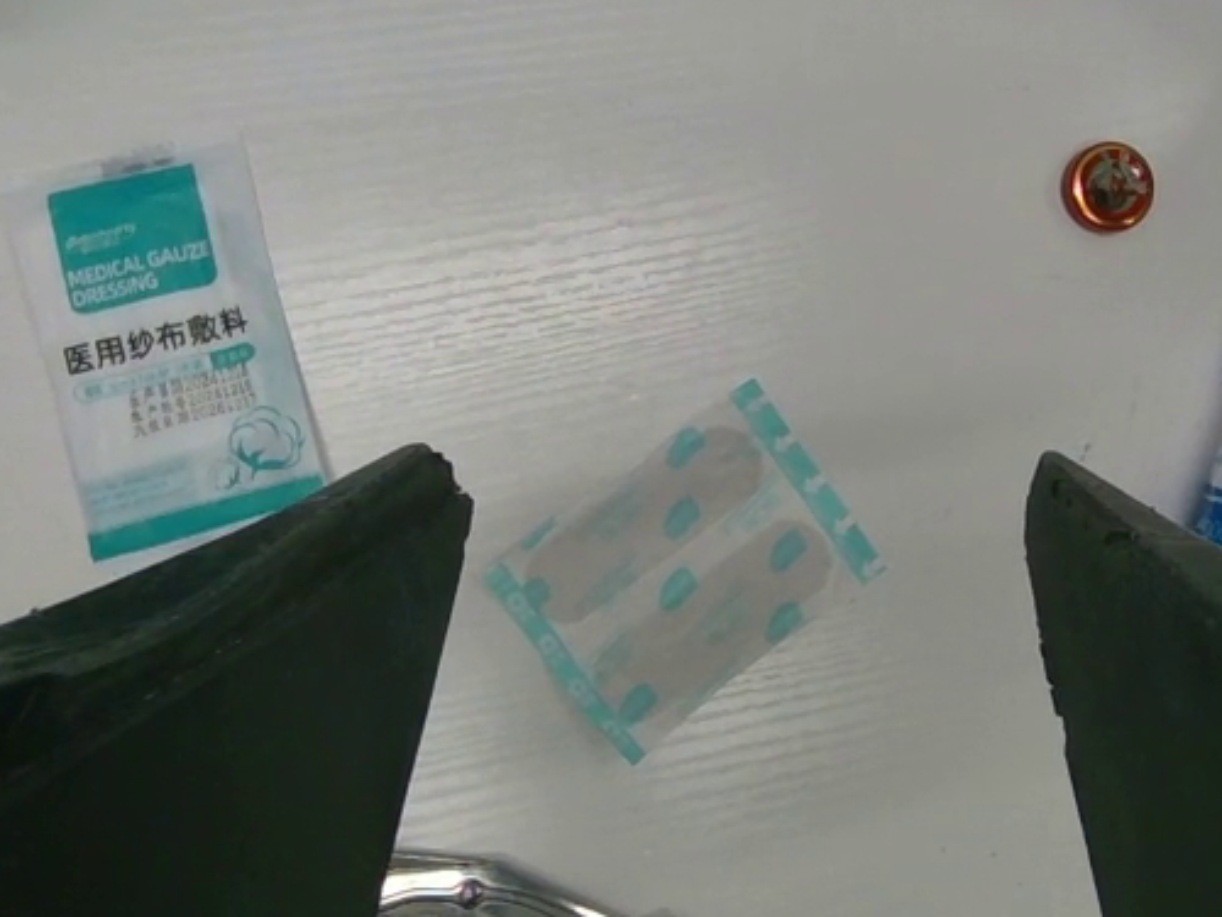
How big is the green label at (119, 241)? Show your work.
Real span ≈ 3.6 cm
Endpoints: (60, 255), (206, 221)
Span in the image = √((206 − 60)² + (255 − 221)²) = 150 px
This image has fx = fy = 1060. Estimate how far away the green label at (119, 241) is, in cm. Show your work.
Distance from the camera = focal length × real span / span in the image = 1060 × 3.6 / 150 = 25.4 cm
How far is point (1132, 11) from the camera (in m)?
0.313
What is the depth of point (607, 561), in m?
0.280
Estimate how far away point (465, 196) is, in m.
0.280
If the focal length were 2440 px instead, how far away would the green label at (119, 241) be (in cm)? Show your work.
Distance from the camera = focal length × real span / span in the image = 2440 × 3.6 / 150 = 58.6 cm
